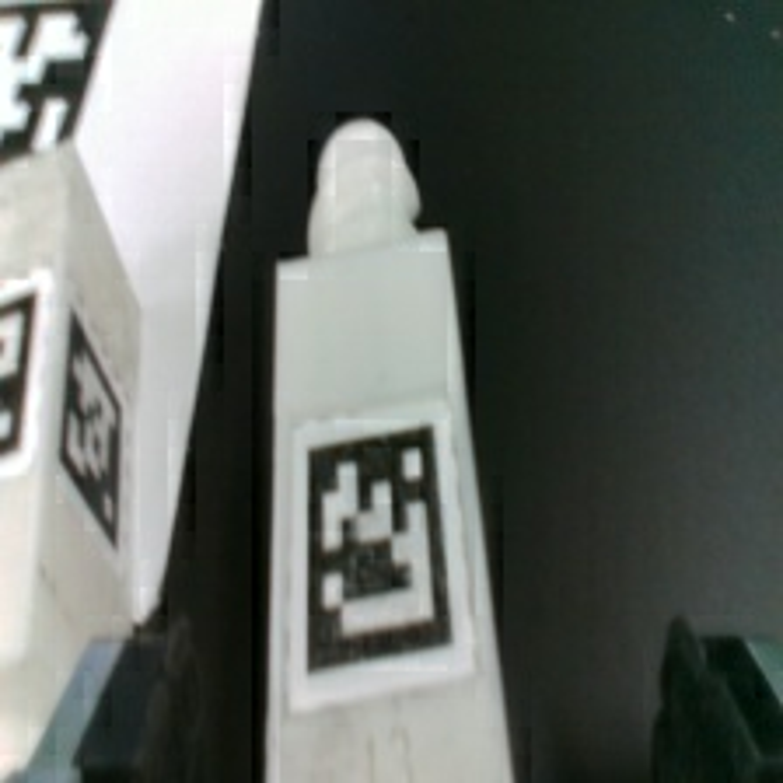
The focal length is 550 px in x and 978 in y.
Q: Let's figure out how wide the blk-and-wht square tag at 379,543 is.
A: 1.9 centimeters
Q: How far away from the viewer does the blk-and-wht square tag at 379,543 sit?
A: 7.8 centimeters
